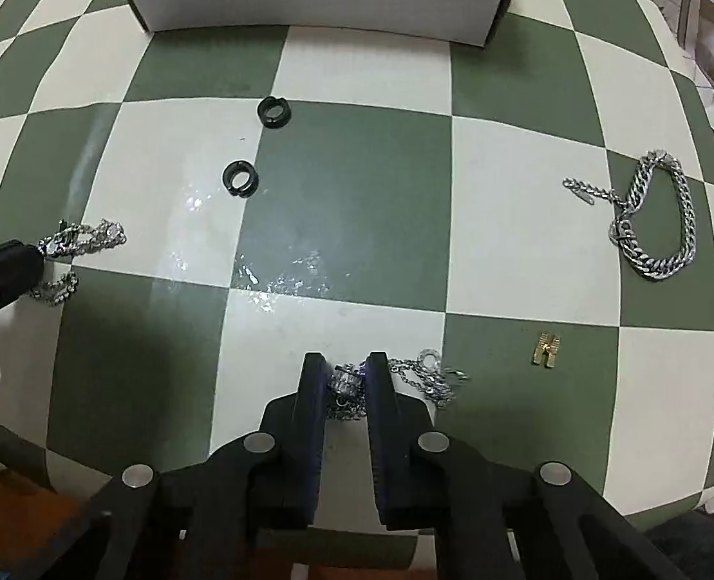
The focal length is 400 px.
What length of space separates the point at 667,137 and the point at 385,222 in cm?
16.5

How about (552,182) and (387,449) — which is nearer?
(387,449)

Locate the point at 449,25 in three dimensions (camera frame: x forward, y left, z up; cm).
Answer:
(14.5, -4.2, 11.7)

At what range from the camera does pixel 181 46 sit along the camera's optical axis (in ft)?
0.508

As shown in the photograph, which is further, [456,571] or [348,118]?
[348,118]

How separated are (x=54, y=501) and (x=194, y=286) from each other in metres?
0.122

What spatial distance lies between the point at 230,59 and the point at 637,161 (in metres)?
0.198

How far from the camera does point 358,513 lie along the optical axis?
12.3cm

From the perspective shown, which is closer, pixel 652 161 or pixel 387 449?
pixel 387 449

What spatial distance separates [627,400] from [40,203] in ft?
0.893

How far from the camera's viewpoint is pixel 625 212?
0.465 feet

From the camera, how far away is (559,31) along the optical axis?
161 mm

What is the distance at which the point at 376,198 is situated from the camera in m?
0.142

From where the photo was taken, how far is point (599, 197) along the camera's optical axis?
14.4cm

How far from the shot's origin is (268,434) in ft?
0.258

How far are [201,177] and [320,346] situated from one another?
0.080m

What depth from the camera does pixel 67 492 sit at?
4.67 inches

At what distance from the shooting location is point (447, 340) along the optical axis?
0.134 metres

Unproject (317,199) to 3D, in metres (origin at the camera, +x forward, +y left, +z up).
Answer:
(0.142, 0.014, 0.033)

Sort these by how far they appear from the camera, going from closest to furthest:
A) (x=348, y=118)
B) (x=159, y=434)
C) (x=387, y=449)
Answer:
(x=387, y=449), (x=159, y=434), (x=348, y=118)

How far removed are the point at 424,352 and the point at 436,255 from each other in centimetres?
3.4

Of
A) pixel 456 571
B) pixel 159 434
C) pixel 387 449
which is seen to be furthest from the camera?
pixel 159 434

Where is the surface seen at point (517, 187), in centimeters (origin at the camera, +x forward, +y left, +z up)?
(14.4, -6.3, 3.9)
